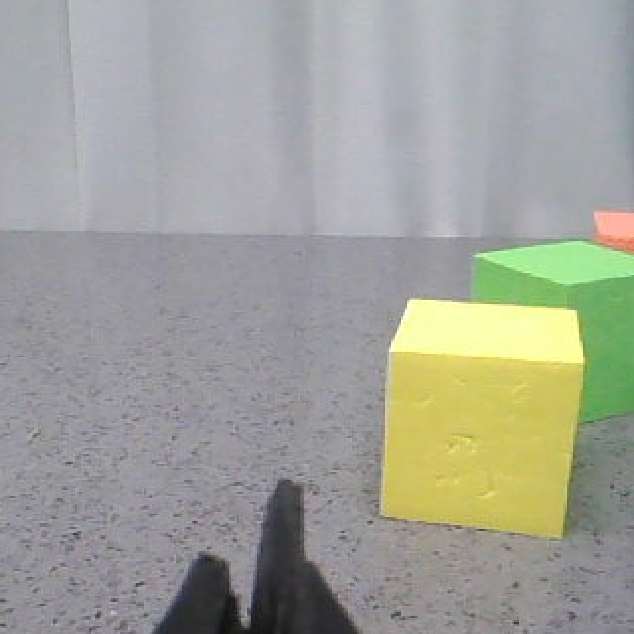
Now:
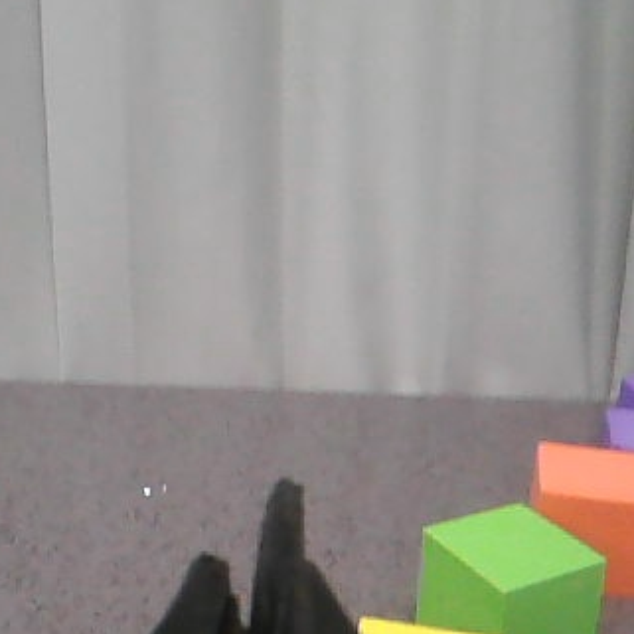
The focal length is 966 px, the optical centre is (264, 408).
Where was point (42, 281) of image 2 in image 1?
[61, 124]
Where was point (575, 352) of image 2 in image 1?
[625, 185]
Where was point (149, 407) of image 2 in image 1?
[173, 250]
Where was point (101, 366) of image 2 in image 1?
[123, 217]
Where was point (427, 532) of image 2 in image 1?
[477, 261]
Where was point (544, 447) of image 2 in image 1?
[601, 214]
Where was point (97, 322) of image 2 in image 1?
[119, 168]
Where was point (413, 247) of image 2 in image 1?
[450, 72]
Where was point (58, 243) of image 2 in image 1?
[76, 79]
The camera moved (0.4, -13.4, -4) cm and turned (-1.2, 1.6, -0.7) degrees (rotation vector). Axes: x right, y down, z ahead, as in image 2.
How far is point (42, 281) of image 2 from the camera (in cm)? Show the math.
Match in image 1: (61, 124)
Lens distortion: small
With the camera's turn undone = (61, 124) rotated by (1.2, -1.6, 0.7) degrees = (35, 97)
Parallax in y = 97 - 281 = -184 px
Pixels from centre = 97 - 408 = -311 px
Depth = (focal length * move down - pixels from centre * move ahead) / parallax = (966 * (-13.4) - (-311) * (-4)) / (-184) = (-12944.4 - 1244) / (-184) = -14188.4 / (-184) = 77.1 cm
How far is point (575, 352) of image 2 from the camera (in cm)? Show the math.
Match in image 1: (625, 185)
Lens distortion: small
With the camera's turn undone = (625, 185) rotated by (1.2, -1.6, 0.7) degrees = (599, 170)
Parallax in y = 170 - 352 = -182 px
Pixels from centre = 170 - 408 = -238 px
Depth = (focal length * move down - pixels from centre * move ahead) / parallax = (966 * (-13.4) - (-238) * (-4)) / (-182) = (-12944.4 - 952) / (-182) = -13896.4 / (-182) = 76.4 cm
